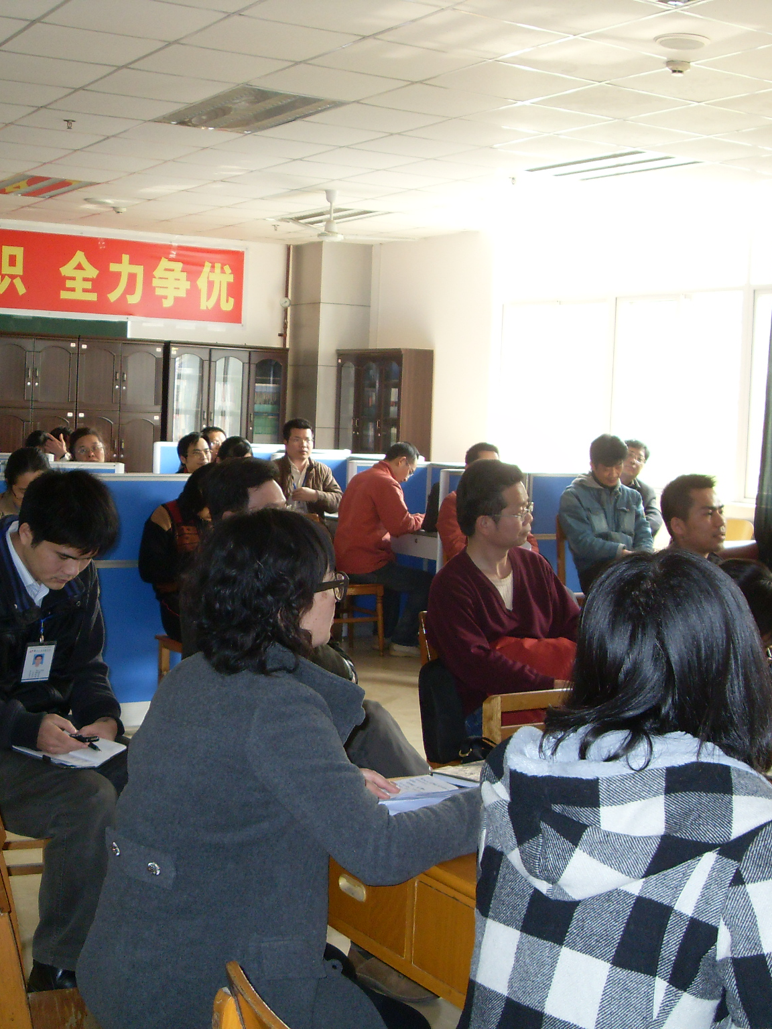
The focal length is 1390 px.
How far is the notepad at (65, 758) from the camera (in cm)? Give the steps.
Endpoints: (24, 754), (125, 744)
Real size ≈ 25.9 cm
Apparent size = √((125 − 24)² + (754 − 744)²) = 101 px
Distance = focal length × real size ÷ apparent size = 1390 × 25.9 ÷ 101 = 356.4 cm
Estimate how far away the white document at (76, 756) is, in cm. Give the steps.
Endpoints: (28, 755), (125, 745)
Real size ≈ 25.1 cm
Apparent size = √((125 − 28)² + (755 − 745)²) = 98 px
Distance = focal length × real size ÷ apparent size = 1390 × 25.1 ÷ 98 = 356.0 cm
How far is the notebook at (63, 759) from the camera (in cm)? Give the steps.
Endpoints: (27, 754), (125, 745)
Real size ≈ 25.3 cm
Apparent size = √((125 − 27)² + (754 − 745)²) = 98 px
Distance = focal length × real size ÷ apparent size = 1390 × 25.3 ÷ 98 = 358.8 cm
